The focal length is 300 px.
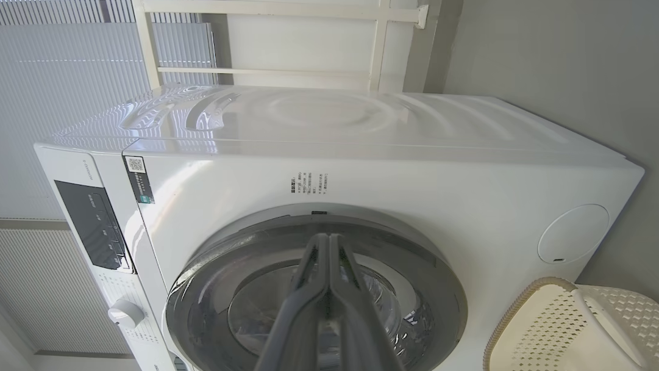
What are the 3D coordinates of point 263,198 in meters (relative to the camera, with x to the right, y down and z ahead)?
(-0.082, 0.016, 0.369)

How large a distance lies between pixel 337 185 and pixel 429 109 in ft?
0.98

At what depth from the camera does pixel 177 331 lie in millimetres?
431

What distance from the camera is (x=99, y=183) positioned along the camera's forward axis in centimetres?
35.5

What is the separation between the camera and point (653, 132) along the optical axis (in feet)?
1.26

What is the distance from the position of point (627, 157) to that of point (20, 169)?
1897 millimetres

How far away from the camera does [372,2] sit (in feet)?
3.18

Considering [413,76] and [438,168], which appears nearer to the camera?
[438,168]

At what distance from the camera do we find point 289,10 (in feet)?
3.07

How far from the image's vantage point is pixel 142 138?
0.37m

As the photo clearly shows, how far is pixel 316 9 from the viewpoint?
93.7 cm

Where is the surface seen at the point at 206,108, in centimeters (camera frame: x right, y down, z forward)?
(-20.7, -13.1, 50.1)

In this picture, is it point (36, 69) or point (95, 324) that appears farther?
point (95, 324)

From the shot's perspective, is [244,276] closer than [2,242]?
Yes

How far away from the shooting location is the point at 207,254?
365 mm

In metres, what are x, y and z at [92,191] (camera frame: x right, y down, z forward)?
(-0.298, 0.007, 0.360)

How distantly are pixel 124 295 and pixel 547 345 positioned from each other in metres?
0.69

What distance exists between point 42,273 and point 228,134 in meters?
1.74

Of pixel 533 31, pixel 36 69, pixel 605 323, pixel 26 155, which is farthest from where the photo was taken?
pixel 26 155

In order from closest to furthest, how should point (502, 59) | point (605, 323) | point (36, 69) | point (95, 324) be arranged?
point (605, 323)
point (502, 59)
point (36, 69)
point (95, 324)

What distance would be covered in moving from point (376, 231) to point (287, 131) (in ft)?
0.61

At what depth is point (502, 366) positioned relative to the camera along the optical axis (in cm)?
50.1

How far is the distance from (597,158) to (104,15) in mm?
1347
